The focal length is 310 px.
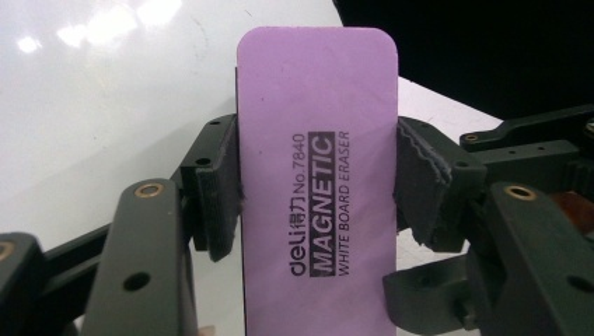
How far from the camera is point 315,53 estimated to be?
0.104 metres

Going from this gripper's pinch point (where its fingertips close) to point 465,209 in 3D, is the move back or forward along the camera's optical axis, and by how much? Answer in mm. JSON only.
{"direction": "back", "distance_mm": 26}

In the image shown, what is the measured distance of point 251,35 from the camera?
0.335ft

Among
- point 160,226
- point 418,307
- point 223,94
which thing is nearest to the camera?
point 160,226

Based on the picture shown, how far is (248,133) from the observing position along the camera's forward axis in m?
0.104

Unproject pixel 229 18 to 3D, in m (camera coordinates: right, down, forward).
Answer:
(-0.037, -0.080, 0.163)

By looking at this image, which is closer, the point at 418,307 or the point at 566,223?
the point at 566,223

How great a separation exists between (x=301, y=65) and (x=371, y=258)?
2.83 inches

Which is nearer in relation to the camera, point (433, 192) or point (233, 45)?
point (433, 192)

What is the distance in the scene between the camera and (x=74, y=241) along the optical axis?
72mm

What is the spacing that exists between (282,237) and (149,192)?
4.7cm

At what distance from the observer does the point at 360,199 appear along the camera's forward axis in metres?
0.107

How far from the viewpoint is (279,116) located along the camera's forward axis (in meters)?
0.104

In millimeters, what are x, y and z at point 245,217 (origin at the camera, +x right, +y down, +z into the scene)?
(-18, 17, 105)

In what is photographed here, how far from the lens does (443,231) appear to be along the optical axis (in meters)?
0.085

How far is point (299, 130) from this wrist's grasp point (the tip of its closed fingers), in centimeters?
1.0

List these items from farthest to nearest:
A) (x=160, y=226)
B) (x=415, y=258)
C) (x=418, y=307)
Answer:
(x=415, y=258) > (x=418, y=307) > (x=160, y=226)

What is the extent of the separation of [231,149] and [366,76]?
2.07 inches

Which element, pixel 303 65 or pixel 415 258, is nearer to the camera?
pixel 303 65

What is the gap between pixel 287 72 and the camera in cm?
10.4

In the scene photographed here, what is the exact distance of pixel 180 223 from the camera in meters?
0.067

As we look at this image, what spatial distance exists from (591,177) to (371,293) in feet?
0.331

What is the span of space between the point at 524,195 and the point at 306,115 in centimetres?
6.6

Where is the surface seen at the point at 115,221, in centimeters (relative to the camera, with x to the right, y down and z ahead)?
(-3.9, 1.2, 6.6)

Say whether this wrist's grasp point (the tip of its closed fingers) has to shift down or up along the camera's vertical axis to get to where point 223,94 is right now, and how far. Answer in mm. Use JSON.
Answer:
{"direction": "up", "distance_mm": 34}

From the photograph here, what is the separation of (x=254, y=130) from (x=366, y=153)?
1.57 inches

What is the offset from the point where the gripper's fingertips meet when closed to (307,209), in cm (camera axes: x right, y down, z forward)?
(-0.1, 1.9, -0.2)
